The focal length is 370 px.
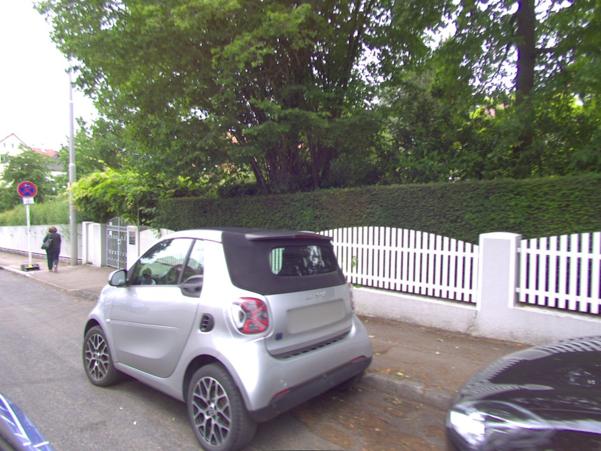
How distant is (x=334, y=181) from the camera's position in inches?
373

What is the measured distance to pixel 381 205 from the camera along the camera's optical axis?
20.5 ft

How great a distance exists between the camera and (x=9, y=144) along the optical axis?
7677cm

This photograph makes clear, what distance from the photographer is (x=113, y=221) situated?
13798 mm

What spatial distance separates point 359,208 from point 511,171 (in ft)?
9.42

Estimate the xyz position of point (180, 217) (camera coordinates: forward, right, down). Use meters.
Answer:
(10.59, -3.37, -0.21)

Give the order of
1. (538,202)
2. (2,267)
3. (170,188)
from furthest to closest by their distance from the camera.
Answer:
(2,267) → (170,188) → (538,202)

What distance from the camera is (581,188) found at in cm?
449

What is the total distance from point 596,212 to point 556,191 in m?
0.49

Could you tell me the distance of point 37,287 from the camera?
37.4 feet

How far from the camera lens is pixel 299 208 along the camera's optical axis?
7438mm

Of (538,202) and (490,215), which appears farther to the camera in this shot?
(490,215)

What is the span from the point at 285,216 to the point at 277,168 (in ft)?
9.85

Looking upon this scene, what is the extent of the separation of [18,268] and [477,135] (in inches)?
707

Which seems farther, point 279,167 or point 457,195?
point 279,167

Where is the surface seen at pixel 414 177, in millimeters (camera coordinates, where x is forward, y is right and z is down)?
(7260, 2229, -910)

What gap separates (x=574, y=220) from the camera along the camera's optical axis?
4.54 meters

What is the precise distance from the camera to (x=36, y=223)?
20056 millimetres

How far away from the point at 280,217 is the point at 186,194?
6483 mm

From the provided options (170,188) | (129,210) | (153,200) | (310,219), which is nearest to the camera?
(310,219)

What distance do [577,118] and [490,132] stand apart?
4.72ft

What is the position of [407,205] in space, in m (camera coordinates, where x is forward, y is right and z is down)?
(5.92, 1.70, -0.31)

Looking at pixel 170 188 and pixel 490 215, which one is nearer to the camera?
pixel 490 215
